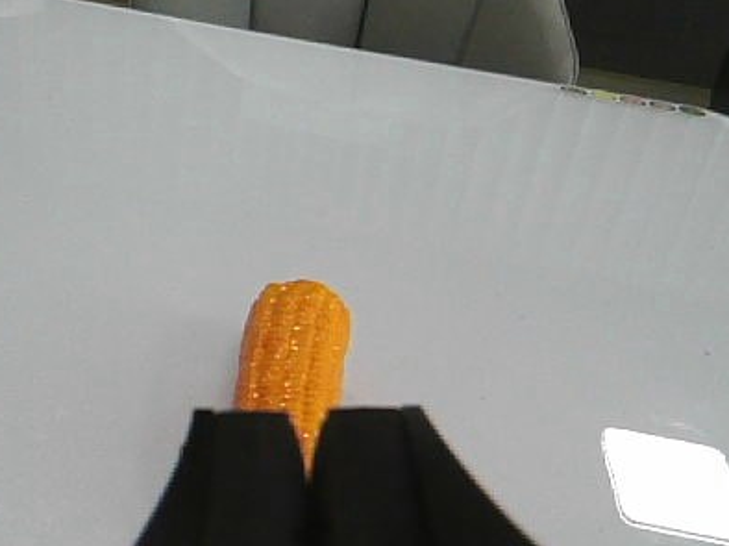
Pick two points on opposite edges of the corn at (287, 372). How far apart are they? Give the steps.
True span ≈ 4.2 cm
Endpoints: (239, 365), (344, 381)
Span in pixels = √((344 − 239)² + (381 − 365)²) = 106 px
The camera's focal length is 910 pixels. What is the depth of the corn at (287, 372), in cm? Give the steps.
Distance = focal length × true span ÷ span in pixels = 910 × 4.2 ÷ 106 = 36.1 cm
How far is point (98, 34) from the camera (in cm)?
80.9
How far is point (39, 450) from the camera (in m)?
0.352
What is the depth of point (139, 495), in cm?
33.9
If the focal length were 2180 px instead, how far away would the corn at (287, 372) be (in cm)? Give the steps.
Distance = focal length × true span ÷ span in pixels = 2180 × 4.2 ÷ 106 = 86.4 cm
